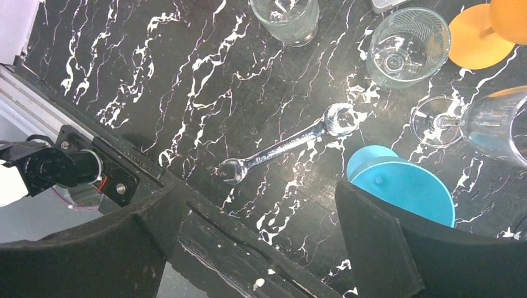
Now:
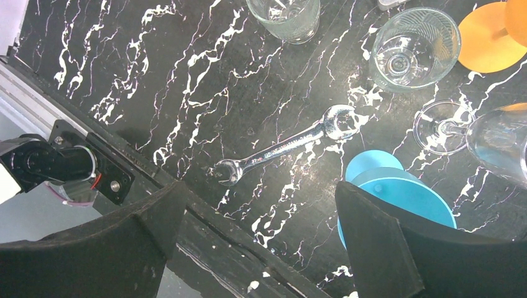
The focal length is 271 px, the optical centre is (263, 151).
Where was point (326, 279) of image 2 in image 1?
[330, 273]
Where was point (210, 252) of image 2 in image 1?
[215, 252]
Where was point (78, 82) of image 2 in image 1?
[85, 88]
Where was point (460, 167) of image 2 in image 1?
[456, 159]
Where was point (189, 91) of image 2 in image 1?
[194, 94]
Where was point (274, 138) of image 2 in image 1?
[277, 137]
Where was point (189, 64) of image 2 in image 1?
[194, 68]
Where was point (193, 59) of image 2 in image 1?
[197, 63]
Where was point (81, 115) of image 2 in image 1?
[86, 120]
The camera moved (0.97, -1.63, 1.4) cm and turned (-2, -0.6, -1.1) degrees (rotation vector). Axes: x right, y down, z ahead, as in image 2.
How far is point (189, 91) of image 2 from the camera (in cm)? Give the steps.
Match in image 1: (194, 94)
Lens distortion: small
With the camera's turn undone = (194, 94) rotated by (2, 0.6, 1.1) degrees = (198, 83)
Disparity in x = 198 − 189 = 9 px, too small to triangulate
Depth by eye ≈ 42.2 cm
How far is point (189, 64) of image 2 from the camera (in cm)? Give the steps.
Match in image 1: (194, 68)
Lens distortion: small
With the camera's turn undone = (194, 68) rotated by (2, 0.6, 1.1) degrees = (198, 56)
Disparity in x = 198 − 189 = 9 px, too small to triangulate
Depth by eye ≈ 41.6 cm
